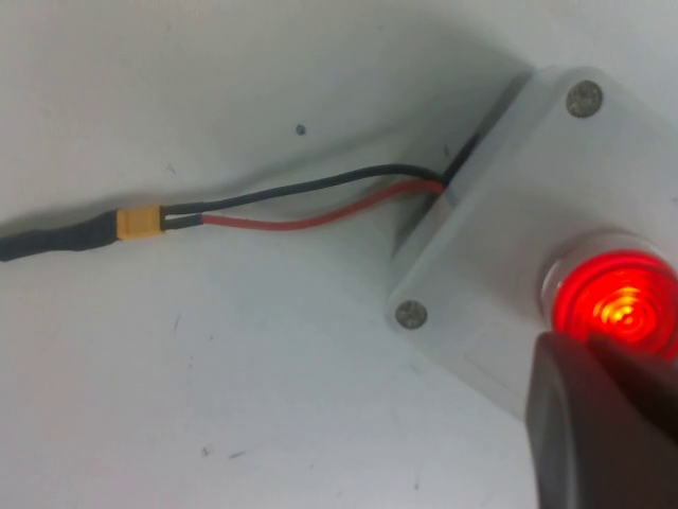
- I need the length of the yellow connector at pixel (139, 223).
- 0.016 m.
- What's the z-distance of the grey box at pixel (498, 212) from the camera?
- 0.140 m.
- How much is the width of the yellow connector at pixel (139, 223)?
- 0.010 m.
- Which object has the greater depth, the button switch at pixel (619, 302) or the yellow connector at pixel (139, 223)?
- The yellow connector.
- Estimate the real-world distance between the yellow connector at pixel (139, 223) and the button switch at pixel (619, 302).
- 0.157 m.
